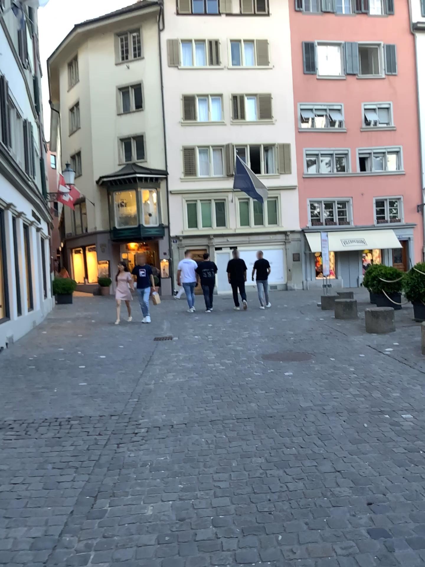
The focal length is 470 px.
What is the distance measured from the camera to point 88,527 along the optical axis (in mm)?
2424

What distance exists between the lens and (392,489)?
259 cm

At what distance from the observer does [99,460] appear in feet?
10.6

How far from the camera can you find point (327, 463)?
9.72ft

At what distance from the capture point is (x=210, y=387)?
16.1 ft

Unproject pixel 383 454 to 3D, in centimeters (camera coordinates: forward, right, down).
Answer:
(306, 111, 115)

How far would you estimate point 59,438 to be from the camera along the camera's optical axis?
370cm

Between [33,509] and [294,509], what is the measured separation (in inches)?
56.4

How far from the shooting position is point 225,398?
4500 mm

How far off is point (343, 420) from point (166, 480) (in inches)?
61.4

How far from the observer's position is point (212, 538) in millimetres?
2242

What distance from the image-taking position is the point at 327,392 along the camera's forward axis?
4.48 metres

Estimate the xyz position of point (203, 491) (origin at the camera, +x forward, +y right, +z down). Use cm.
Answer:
(269, -5, 122)

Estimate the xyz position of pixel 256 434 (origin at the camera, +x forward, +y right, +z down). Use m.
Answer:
(3.54, 0.34, 1.18)
